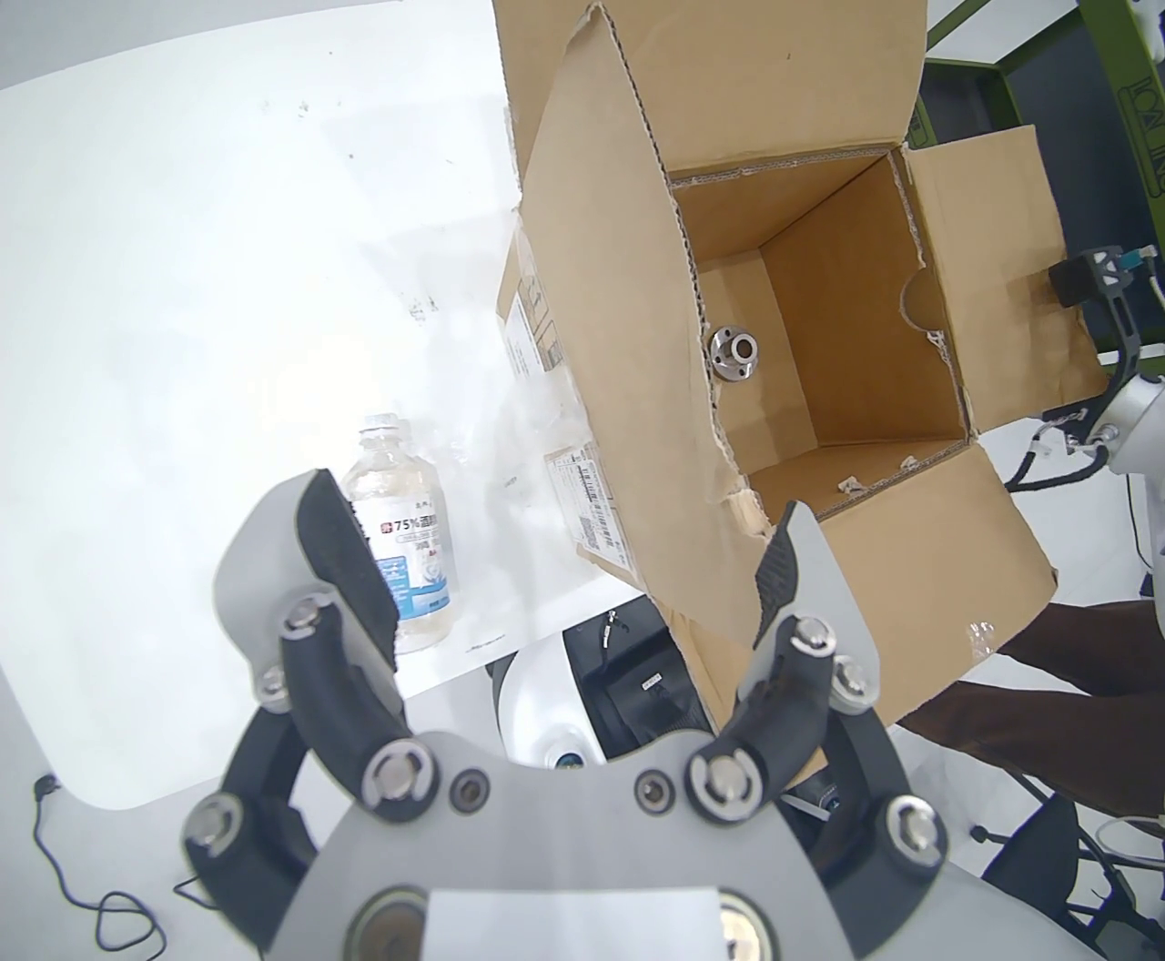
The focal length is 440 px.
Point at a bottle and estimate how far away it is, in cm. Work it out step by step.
Position in the image: (394, 489)
Endpoints: (369, 417), (441, 639)
Span in pixels = sqrt((441 - 369)^2 + (639 - 417)^2) = 233 px
True span: about 17.8 cm
Distance from the camera = focal length * true span / span in pixels = 440 * 17.8 / 233 = 33.6 cm
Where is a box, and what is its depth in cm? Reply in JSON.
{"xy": [884, 275], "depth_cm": 35.1}
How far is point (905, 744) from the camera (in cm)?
138.8
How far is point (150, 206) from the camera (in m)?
0.314
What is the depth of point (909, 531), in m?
0.291
